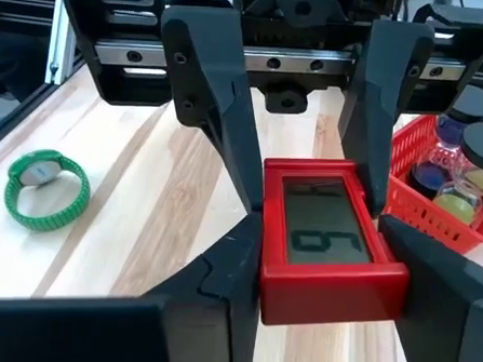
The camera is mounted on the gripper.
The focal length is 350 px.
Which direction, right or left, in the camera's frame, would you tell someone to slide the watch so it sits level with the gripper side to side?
right
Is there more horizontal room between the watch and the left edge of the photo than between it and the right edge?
no
